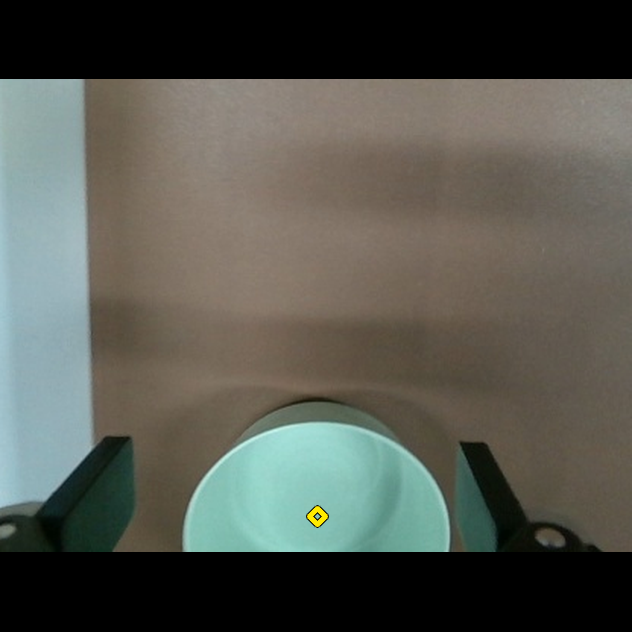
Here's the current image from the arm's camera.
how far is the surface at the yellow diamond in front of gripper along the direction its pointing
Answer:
139 millimetres
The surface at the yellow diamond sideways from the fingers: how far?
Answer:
Right by 2 millimetres
